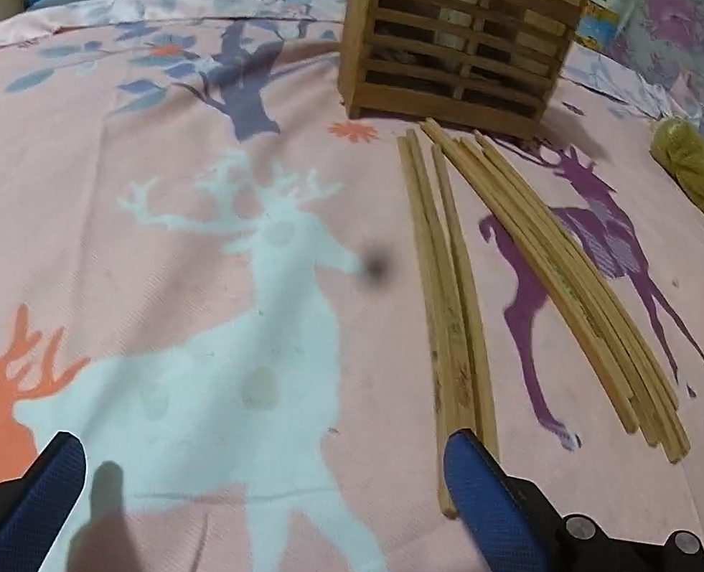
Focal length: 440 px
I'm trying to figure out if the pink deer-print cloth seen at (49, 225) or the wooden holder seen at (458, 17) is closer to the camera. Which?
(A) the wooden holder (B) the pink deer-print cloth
(B) the pink deer-print cloth

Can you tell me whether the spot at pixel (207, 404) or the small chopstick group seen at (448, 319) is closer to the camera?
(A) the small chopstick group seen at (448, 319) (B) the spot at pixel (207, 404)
(B) the spot at pixel (207, 404)

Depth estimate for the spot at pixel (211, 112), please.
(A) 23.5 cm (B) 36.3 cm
(A) 23.5 cm

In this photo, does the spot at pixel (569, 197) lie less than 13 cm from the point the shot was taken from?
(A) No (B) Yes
(A) No

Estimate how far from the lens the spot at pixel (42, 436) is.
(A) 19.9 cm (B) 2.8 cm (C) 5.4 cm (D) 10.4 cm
(D) 10.4 cm

